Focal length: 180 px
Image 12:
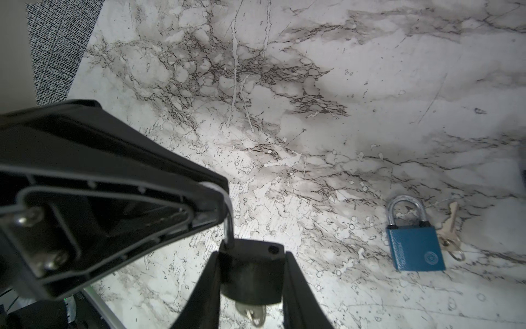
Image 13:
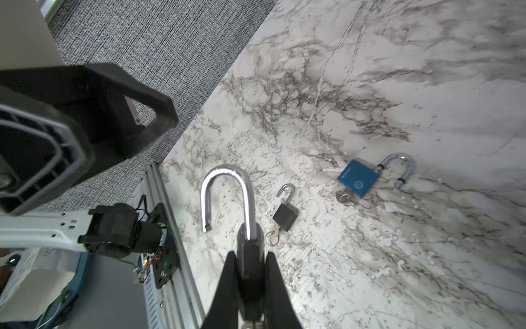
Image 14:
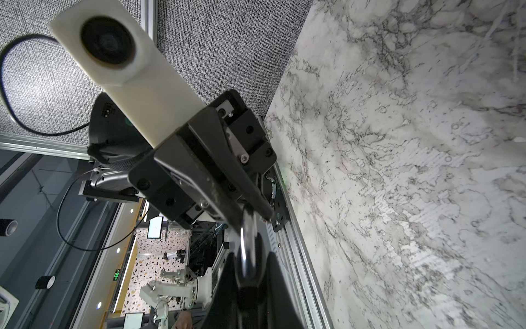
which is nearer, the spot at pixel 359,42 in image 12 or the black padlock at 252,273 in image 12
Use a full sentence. The nearer to the camera, of the spot at pixel 359,42 in image 12 and the black padlock at 252,273 in image 12, is the black padlock at 252,273 in image 12.
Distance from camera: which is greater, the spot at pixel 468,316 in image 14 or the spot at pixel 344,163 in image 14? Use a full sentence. From the camera's viewpoint, the farther of the spot at pixel 468,316 in image 14 and the spot at pixel 344,163 in image 14 is the spot at pixel 344,163 in image 14.
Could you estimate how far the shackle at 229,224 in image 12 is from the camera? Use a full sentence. The camera sees the shackle at 229,224 in image 12 at a depth of 92 mm.
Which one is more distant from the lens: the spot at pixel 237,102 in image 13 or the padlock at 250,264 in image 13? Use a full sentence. In terms of distance to the camera, between the spot at pixel 237,102 in image 13 and the padlock at 250,264 in image 13 the larger belongs to the spot at pixel 237,102 in image 13.
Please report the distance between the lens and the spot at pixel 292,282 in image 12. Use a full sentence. The spot at pixel 292,282 in image 12 sits 71 mm from the camera.
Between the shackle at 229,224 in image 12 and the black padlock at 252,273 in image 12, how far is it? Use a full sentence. In the real scene, the black padlock at 252,273 in image 12 and the shackle at 229,224 in image 12 are separated by 23 mm, point to point.
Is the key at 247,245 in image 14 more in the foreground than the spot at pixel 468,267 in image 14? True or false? True.
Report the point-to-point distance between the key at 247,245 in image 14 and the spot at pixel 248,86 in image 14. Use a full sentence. Taking depth into account, the key at 247,245 in image 14 and the spot at pixel 248,86 in image 14 are 638 mm apart.
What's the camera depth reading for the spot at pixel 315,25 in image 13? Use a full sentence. Measured from the camera, the spot at pixel 315,25 in image 13 is 444 mm away.
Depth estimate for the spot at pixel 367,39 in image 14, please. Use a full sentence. The spot at pixel 367,39 in image 14 sits 295 mm from the camera.
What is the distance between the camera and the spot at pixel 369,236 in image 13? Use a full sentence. The estimated depth of the spot at pixel 369,236 in image 13 from the camera is 218 mm.
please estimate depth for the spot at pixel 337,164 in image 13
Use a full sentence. The depth at the spot at pixel 337,164 in image 13 is 275 mm.
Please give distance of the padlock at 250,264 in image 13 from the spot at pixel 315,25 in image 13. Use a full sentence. Measured in 3D, the distance from the padlock at 250,264 in image 13 to the spot at pixel 315,25 in image 13 is 524 mm.
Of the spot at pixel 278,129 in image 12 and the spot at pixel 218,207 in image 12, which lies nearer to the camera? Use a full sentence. In the comparison between the spot at pixel 278,129 in image 12 and the spot at pixel 218,207 in image 12, the closer to the camera is the spot at pixel 218,207 in image 12.
